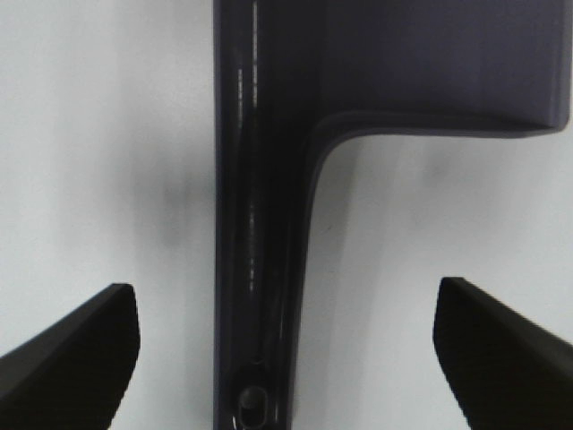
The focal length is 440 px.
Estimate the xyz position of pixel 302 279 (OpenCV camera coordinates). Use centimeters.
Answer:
(0.6, 3.1, 16.5)

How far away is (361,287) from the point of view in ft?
0.55

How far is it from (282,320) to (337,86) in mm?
88

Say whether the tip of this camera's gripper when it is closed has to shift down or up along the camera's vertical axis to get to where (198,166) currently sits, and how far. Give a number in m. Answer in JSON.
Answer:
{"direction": "up", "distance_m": 0.042}

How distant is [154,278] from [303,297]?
0.06m

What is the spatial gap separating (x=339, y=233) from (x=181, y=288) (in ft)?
0.20

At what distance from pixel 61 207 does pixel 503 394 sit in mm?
137

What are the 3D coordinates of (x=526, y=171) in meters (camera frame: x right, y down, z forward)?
(0.086, -0.009, 0.159)

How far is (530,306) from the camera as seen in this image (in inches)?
7.05

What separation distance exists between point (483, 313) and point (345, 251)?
0.07 metres

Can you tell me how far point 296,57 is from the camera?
14.0 centimetres

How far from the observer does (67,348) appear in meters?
0.08

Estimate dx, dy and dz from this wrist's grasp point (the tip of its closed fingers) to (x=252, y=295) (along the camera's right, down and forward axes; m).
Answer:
(-0.012, 0.005, 0.041)

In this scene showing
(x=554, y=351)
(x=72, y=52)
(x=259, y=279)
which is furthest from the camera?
(x=259, y=279)

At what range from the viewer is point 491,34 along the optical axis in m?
0.14

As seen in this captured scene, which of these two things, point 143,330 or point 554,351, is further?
point 143,330

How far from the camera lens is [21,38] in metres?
0.13

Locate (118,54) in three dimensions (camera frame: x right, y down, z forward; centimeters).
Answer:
(-5.0, -4.3, 13.5)

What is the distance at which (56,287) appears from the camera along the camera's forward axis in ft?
0.52

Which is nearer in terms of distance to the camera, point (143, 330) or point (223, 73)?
point (223, 73)

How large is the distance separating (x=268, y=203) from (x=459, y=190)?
69 millimetres

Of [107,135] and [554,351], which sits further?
[107,135]

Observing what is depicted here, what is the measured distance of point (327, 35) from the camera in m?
0.14

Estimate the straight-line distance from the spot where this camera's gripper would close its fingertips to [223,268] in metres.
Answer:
0.05

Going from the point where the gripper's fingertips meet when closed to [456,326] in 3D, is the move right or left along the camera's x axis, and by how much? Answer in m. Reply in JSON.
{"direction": "right", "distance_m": 0.041}

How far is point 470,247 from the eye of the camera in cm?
16.7

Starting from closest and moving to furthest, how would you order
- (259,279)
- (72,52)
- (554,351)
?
(554,351) → (72,52) → (259,279)
